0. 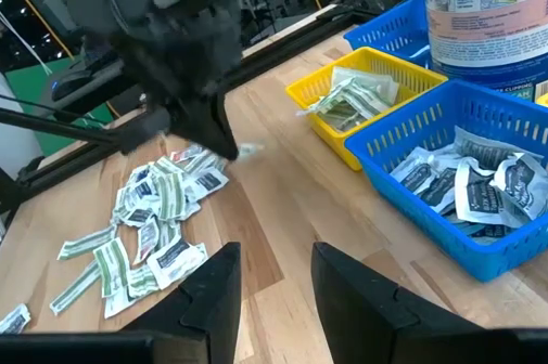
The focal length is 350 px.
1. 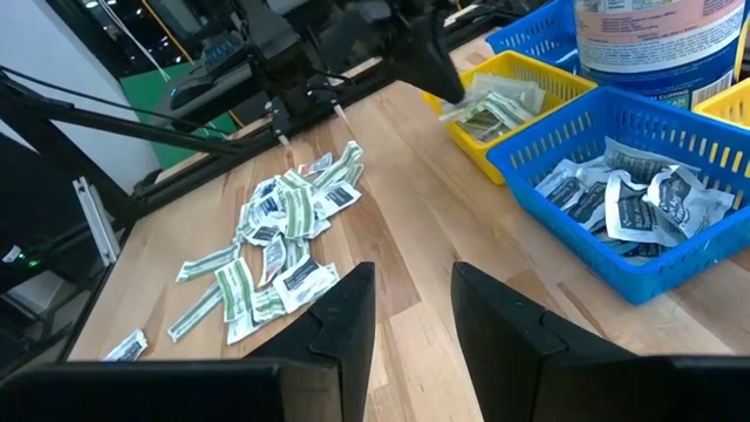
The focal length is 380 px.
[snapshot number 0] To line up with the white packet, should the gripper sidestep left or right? right
